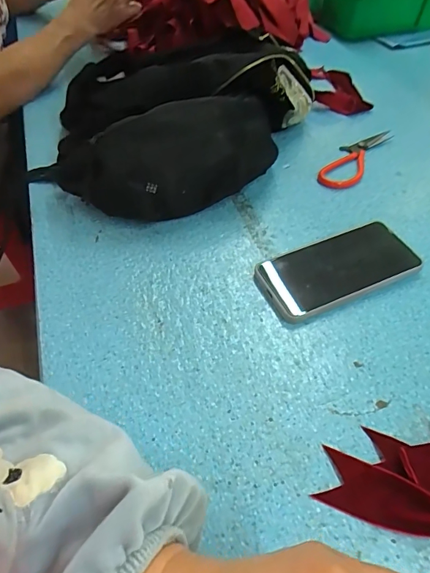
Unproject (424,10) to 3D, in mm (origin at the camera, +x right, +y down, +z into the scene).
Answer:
(395, -521, 771)

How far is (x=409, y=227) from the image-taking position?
466 millimetres

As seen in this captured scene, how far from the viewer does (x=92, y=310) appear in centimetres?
39.8

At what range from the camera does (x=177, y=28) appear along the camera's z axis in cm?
65.5

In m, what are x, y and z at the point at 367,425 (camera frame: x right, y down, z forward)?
(0.123, 0.112, 0.328)

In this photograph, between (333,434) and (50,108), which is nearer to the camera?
(333,434)

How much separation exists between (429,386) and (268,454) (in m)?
0.153

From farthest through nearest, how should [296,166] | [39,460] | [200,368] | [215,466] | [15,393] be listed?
[296,166] → [200,368] → [215,466] → [15,393] → [39,460]

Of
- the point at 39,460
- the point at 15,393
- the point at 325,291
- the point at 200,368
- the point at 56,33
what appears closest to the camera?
the point at 39,460

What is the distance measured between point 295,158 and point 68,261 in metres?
0.326

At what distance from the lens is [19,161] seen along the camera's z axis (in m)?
0.736

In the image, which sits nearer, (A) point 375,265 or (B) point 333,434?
(B) point 333,434

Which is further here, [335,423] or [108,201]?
[108,201]

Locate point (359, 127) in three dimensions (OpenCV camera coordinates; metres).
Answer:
(0.210, -0.232, 0.595)

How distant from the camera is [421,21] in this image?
2.592 ft

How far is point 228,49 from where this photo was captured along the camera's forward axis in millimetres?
527

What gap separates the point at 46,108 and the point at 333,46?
540mm

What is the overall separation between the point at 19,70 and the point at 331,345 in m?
0.590

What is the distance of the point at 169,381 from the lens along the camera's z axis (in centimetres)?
35.1

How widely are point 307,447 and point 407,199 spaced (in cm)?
33.7

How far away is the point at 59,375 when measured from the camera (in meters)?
0.356

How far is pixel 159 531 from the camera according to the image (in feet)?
0.624

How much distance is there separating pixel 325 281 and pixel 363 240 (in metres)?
0.076
